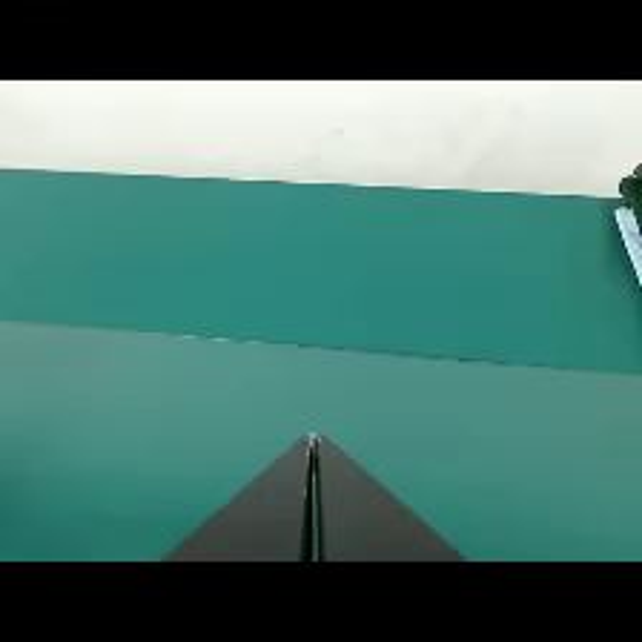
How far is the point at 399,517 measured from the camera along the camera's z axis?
11.7 centimetres

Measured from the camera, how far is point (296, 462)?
147mm

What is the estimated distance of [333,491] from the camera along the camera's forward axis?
129 mm

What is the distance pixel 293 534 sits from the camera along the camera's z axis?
119 mm

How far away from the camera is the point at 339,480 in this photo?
13.3 centimetres

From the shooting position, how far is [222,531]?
0.11m

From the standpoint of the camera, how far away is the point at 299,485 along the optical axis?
133 mm
